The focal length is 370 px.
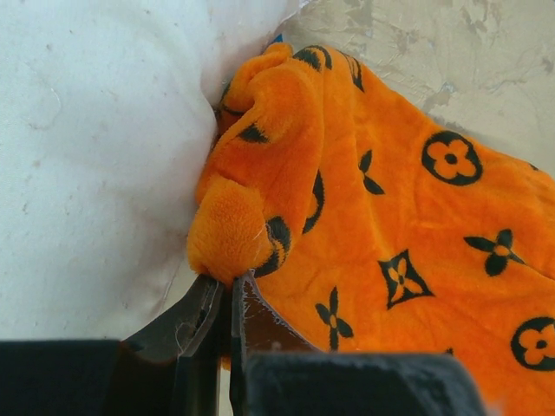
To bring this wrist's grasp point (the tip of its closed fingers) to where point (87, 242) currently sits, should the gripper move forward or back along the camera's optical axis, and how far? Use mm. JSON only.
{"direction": "back", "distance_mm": 23}

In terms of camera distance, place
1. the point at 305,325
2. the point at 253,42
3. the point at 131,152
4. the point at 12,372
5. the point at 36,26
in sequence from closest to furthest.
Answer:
1. the point at 12,372
2. the point at 36,26
3. the point at 131,152
4. the point at 253,42
5. the point at 305,325

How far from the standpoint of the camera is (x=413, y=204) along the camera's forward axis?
0.348 meters

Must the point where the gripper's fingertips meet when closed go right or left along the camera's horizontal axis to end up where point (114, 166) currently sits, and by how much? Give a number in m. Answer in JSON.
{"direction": "left", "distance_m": 0.038}

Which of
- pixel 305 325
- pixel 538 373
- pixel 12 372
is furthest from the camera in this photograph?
pixel 538 373

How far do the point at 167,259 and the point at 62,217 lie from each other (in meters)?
0.059

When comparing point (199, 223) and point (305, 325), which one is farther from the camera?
point (305, 325)

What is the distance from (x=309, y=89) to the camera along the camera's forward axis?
166 millimetres

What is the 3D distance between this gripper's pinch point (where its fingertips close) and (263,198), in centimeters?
3.7

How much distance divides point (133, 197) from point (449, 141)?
0.308 metres

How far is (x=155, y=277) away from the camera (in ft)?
0.533

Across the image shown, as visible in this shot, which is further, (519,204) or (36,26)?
(519,204)

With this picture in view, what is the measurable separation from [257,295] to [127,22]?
100 mm

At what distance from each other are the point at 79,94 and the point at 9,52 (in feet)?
0.069

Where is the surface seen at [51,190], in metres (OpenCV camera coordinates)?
(-0.071, -0.006, 0.112)

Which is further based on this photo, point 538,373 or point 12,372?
point 538,373

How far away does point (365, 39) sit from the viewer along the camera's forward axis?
350 millimetres

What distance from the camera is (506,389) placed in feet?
1.117

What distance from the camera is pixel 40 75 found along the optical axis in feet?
0.348

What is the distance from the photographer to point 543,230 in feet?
1.138

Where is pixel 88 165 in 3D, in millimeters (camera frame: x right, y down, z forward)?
(-63, -14, 120)

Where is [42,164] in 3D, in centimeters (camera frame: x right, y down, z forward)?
(-7.2, -1.3, 10.9)

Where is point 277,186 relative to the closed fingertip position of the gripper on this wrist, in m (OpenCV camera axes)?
(0.019, -0.036, 0.020)

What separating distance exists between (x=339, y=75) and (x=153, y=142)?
16.2cm

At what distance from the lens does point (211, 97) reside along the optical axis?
17.0 cm

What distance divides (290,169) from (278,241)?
34mm

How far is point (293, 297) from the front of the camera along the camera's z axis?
26.8 centimetres
